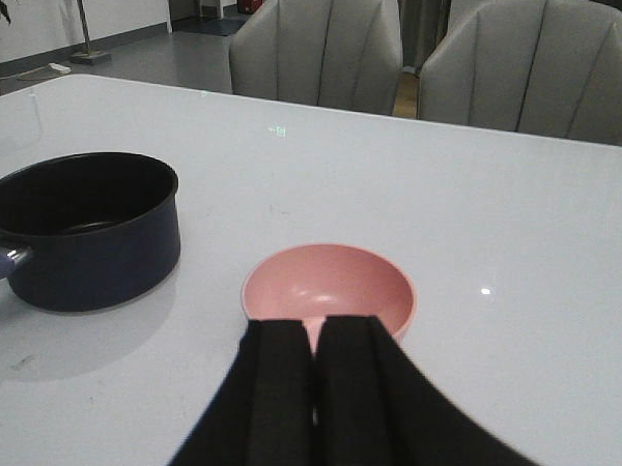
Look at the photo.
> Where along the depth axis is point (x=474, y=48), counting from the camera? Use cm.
118.1 cm
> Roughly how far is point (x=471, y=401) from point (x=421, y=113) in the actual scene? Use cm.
93.0 cm
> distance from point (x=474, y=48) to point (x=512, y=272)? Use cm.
82.3 cm
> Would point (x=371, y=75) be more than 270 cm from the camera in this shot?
no
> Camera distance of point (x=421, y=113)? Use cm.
120.9 cm
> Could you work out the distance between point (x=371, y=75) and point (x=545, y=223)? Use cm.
77.1 cm
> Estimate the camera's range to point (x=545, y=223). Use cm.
61.2 cm
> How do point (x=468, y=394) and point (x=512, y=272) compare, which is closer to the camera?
point (x=468, y=394)
